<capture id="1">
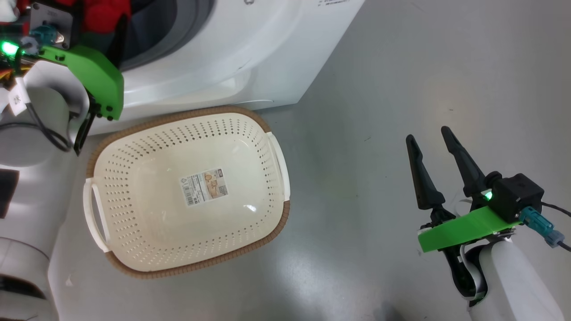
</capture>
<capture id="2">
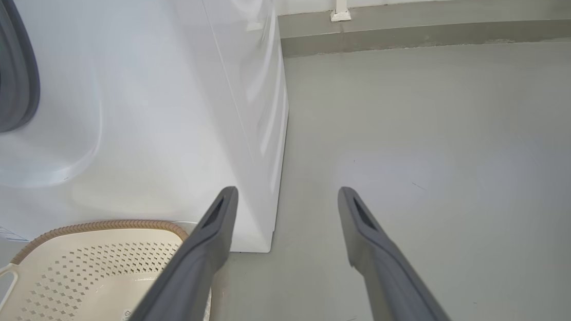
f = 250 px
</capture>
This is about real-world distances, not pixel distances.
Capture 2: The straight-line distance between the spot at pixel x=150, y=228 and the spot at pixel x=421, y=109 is 62.9 centimetres.
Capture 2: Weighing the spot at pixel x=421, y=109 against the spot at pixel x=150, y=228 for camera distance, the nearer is the spot at pixel x=150, y=228.
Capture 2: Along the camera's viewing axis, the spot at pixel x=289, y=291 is 38.9 centimetres out.
